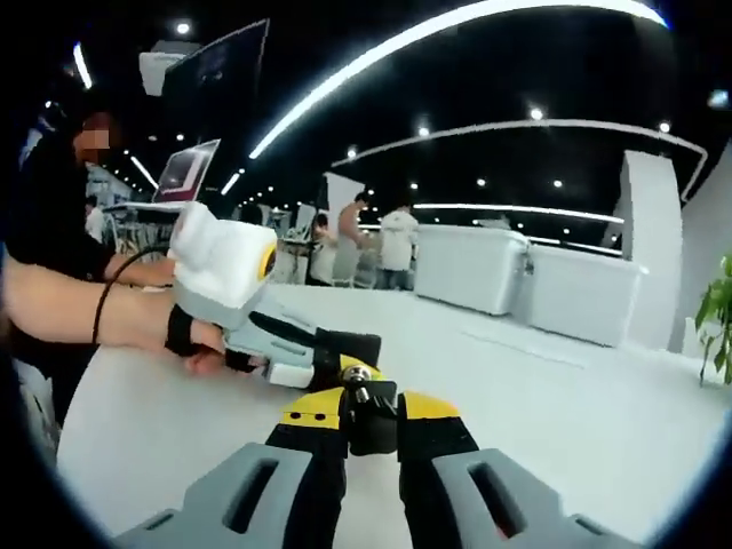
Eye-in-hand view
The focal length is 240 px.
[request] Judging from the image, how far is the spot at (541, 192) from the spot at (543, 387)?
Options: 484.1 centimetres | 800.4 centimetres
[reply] 484.1 centimetres
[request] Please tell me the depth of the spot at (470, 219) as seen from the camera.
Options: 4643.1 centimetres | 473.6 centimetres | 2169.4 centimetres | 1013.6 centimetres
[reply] 473.6 centimetres
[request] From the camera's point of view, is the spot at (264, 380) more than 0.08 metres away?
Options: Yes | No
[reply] Yes
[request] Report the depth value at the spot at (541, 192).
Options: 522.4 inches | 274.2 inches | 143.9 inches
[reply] 143.9 inches
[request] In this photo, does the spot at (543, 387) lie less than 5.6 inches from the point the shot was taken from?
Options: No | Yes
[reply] No
